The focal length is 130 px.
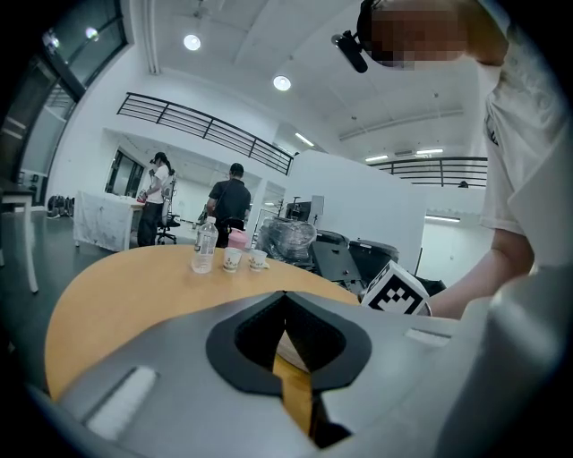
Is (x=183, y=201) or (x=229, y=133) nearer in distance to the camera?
(x=229, y=133)

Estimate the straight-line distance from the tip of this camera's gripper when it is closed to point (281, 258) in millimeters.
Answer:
1307

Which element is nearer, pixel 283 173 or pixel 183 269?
pixel 183 269

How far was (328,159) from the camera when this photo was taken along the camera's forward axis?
3.310 m

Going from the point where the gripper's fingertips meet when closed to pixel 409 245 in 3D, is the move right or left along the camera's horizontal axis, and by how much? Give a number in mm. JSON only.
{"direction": "right", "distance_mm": 1830}

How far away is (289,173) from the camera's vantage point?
4.810 metres

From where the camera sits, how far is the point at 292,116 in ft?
14.743

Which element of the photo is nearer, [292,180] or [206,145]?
[206,145]

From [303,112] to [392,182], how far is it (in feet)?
16.487

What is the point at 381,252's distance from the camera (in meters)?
1.244

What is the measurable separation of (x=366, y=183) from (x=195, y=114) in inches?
194.91

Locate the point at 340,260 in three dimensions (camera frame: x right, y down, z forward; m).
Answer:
(0.437, 0.274, 1.038)

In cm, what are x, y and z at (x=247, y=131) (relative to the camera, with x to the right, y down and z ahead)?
(-132.0, -321.8, 391.8)

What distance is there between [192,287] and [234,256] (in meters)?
0.205

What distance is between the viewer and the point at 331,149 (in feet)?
19.622

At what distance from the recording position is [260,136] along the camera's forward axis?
166.17 inches

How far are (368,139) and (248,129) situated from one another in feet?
18.194

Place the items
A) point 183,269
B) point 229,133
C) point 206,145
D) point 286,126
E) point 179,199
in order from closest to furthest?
point 183,269 < point 206,145 < point 229,133 < point 286,126 < point 179,199

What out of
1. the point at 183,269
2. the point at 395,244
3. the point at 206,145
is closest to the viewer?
the point at 183,269

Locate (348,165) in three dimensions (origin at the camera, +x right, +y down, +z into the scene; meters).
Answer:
(1.404, -1.412, 2.755)

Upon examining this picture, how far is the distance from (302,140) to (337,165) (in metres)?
3.958

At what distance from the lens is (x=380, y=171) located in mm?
2143

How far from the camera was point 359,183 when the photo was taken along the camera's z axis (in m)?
2.467

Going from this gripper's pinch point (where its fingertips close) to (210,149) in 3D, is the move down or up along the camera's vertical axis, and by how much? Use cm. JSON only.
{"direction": "up", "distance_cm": 229.0}

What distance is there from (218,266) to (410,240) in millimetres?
2406

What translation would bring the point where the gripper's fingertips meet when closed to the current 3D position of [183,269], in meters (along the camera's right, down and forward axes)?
(-0.363, 0.093, 0.276)

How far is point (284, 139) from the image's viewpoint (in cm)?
604.0
